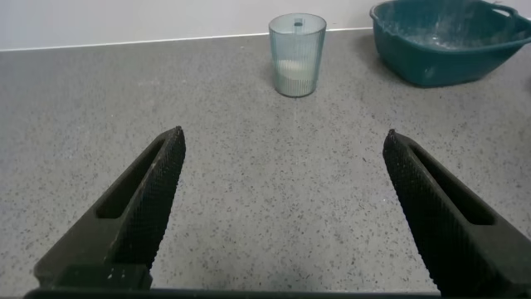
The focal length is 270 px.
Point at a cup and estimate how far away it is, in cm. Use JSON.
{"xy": [296, 55], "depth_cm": 38.4}
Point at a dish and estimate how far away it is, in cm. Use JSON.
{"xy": [449, 37], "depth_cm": 51.0}
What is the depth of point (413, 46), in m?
0.381
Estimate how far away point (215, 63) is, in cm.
54.6
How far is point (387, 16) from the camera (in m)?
0.499
